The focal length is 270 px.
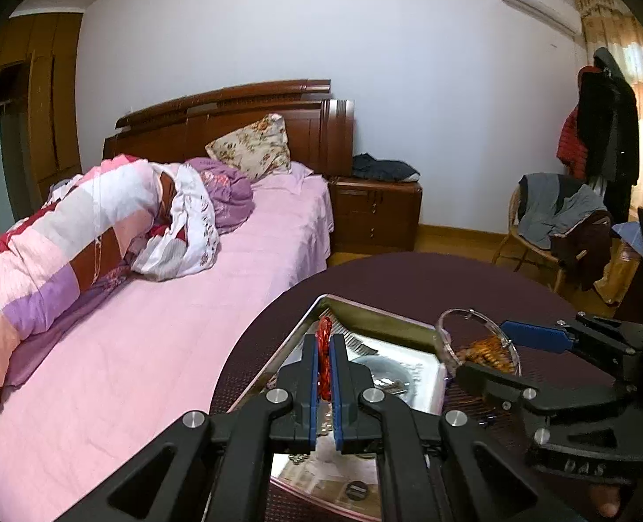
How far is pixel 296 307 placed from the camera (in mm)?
352

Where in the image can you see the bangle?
(487, 353)

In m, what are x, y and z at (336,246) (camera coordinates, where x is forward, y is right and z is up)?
(1.649, 0.090, 0.086)

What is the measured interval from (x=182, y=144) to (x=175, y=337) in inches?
61.51

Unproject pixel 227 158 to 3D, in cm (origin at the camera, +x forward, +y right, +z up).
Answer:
(137.4, -52.4, 57.7)

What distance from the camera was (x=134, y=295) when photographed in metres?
0.577

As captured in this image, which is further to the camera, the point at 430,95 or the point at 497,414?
the point at 430,95

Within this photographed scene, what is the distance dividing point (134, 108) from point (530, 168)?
3247 millimetres

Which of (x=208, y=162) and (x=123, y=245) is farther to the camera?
(x=208, y=162)

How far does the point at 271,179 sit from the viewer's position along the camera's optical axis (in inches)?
53.04

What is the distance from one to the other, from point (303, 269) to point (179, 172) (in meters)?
0.575

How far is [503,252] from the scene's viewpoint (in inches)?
61.45

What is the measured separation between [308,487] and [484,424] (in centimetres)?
17.1

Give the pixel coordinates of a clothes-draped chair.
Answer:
(550, 224)

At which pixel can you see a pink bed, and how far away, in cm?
(142, 343), 44.7 cm

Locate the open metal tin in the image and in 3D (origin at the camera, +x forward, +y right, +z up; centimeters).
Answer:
[379,321], at (28.3, 6.3, -6.5)

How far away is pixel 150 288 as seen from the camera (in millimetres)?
608

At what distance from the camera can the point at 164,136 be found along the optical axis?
1.539 metres

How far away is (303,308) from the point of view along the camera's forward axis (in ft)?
1.150

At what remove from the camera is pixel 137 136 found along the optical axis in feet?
5.088

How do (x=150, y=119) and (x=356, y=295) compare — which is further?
(x=150, y=119)

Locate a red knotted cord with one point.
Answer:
(325, 334)
